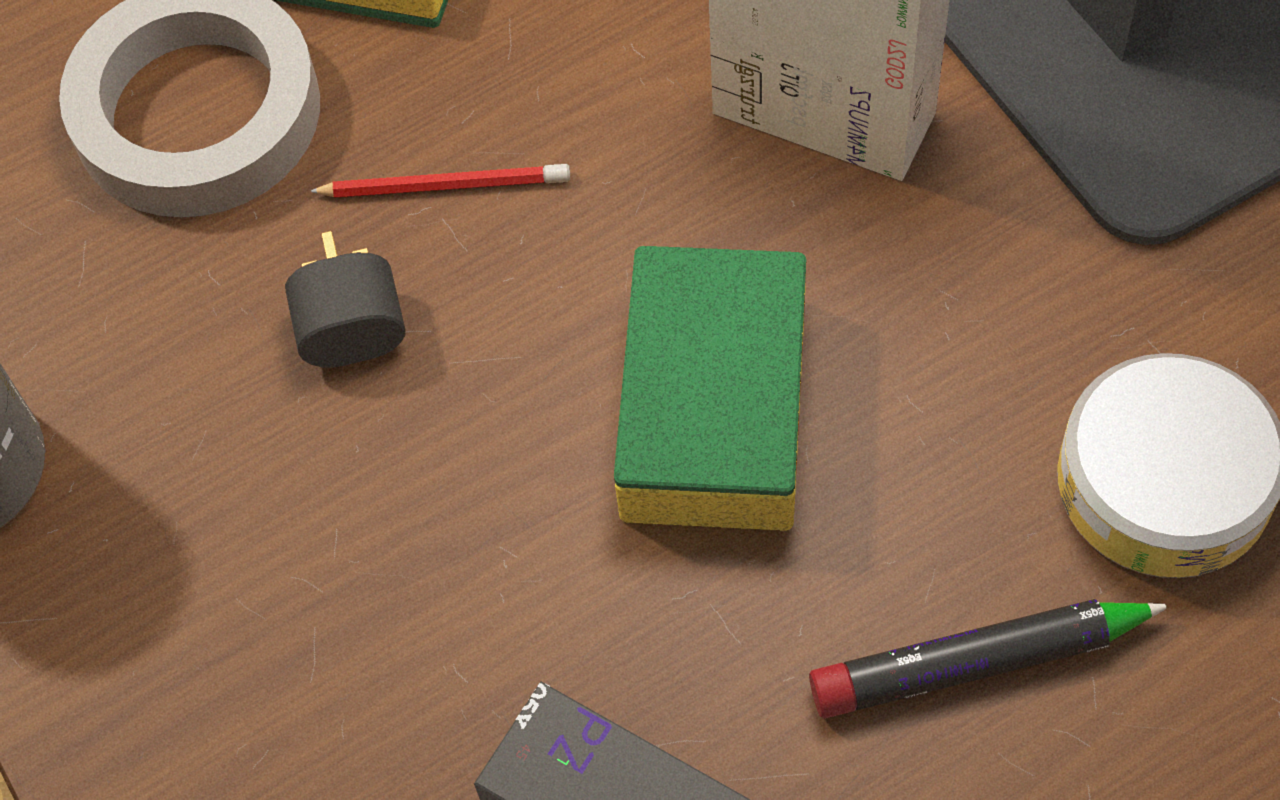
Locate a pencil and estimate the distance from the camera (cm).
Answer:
(446, 181), 94.8 cm

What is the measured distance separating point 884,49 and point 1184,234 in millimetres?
159

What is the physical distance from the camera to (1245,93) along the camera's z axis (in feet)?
3.100

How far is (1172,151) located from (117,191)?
0.456 meters

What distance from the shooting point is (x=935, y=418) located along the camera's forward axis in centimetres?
89.0

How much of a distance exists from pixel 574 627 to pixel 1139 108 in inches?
13.22

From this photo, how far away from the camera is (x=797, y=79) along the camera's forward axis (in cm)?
91.4

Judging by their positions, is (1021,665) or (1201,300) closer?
(1021,665)

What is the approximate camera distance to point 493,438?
35.29 inches

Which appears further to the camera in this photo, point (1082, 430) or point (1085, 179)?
point (1085, 179)

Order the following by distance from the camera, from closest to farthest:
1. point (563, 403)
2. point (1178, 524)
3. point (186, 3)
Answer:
point (1178, 524) < point (563, 403) < point (186, 3)

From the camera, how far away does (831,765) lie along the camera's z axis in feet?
2.705

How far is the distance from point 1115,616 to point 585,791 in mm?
214

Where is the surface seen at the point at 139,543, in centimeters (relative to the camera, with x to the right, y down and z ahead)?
(-20.2, 5.8, 88.2)

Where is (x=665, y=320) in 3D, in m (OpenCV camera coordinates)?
(0.010, -0.032, 0.873)

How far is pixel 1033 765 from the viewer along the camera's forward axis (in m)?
0.821

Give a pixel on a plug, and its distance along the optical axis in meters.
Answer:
(344, 308), 0.889 meters

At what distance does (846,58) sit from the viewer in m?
0.886

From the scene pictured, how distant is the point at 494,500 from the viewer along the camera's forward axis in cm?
88.3
